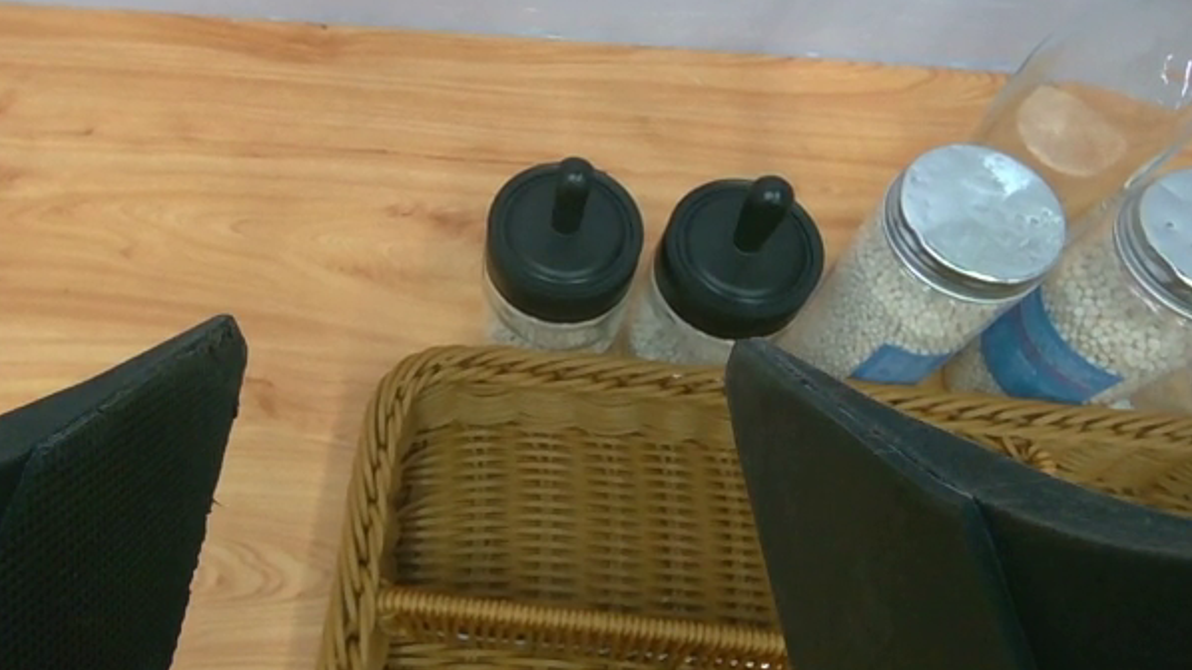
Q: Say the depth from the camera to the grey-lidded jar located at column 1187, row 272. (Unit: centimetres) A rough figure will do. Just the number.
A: 28
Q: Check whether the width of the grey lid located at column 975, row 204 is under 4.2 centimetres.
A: No
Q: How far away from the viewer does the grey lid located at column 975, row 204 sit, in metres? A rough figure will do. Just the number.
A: 0.30
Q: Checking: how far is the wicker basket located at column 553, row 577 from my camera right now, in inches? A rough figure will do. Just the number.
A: 15
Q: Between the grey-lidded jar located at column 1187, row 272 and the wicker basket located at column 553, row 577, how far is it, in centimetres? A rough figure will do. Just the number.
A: 26
